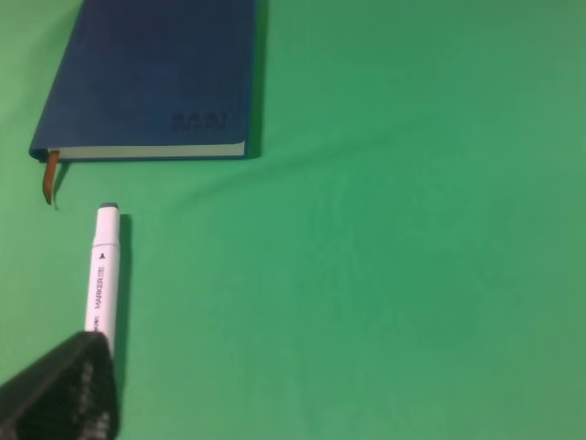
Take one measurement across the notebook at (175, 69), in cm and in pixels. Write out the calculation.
Physical size ≈ 15.7 cm
Edges: (57, 71), (251, 68)
Size in pixels = √((251 − 57)² + (71 − 68)²) = 194 px
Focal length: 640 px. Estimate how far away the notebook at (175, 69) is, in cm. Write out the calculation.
Depth = focal length × physical size / size in pixels = 640 × 15.7 / 194 = 51.8 cm
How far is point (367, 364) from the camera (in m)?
0.380
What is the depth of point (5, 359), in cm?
37.9
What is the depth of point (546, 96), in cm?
53.9
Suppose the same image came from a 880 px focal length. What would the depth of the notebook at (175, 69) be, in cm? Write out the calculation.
Depth = focal length × physical size / size in pixels = 880 × 15.7 / 194 = 71.2 cm
